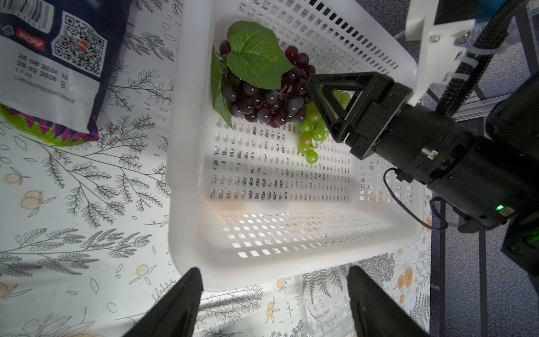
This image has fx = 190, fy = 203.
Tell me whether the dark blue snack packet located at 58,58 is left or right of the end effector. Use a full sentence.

In this image, the dark blue snack packet located at 58,58 sits on the gripper's left.

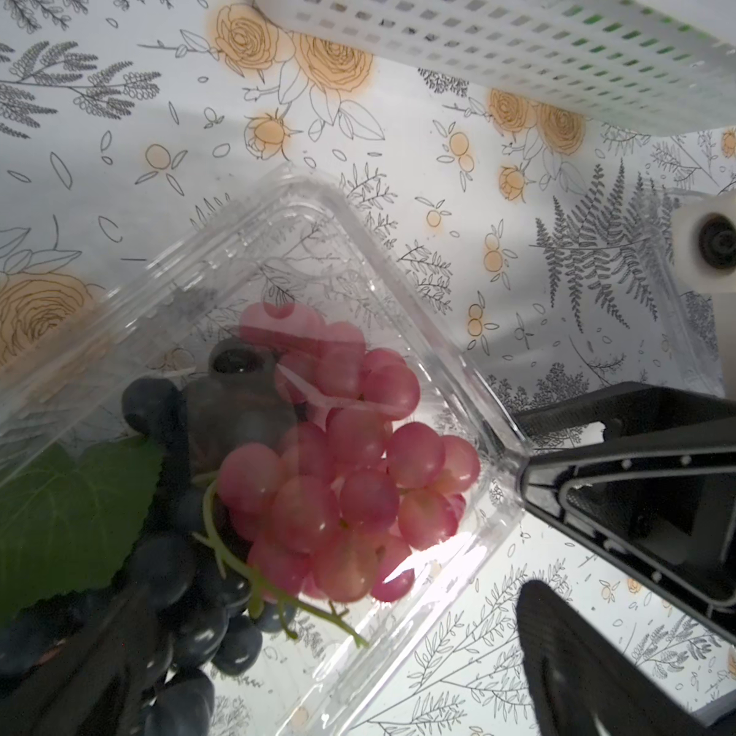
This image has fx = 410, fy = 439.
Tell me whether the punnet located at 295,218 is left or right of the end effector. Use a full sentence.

In this image, the punnet located at 295,218 sits on the gripper's left.

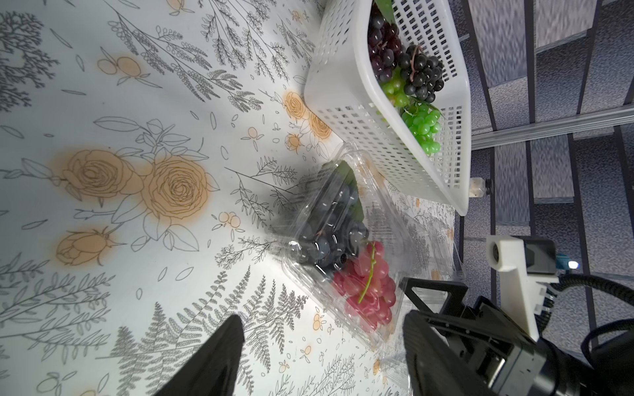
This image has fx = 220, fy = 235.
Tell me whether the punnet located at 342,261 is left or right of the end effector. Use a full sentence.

In this image, the punnet located at 342,261 sits on the gripper's right.

